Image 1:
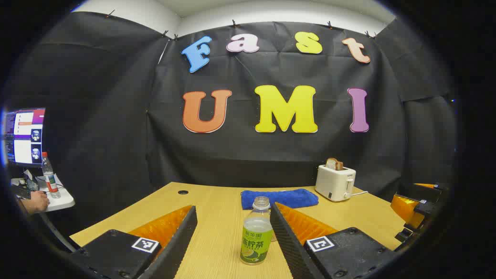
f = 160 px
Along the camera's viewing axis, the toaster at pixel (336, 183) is 0.551 m out.
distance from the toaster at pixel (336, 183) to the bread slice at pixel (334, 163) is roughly 0.126 m
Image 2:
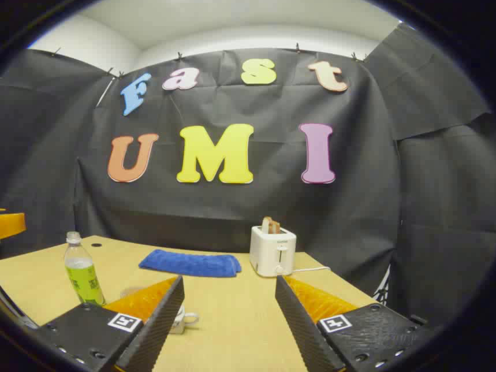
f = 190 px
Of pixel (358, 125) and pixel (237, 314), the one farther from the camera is pixel (358, 125).
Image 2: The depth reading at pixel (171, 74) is 0.967 m.
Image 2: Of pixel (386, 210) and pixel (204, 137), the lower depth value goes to pixel (386, 210).
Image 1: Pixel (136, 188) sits 0.671 m from the camera.
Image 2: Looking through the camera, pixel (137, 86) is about 0.965 m away.
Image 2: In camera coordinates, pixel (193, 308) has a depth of 0.325 m.
